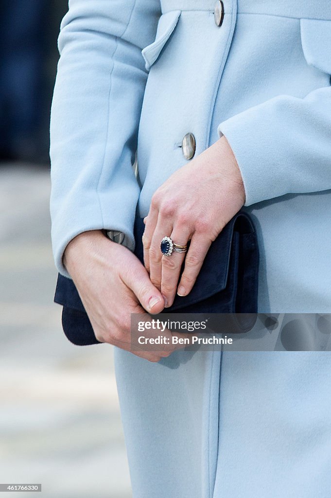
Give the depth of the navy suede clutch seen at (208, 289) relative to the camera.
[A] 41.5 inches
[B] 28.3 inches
A
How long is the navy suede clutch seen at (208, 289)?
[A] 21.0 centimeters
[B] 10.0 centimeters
A
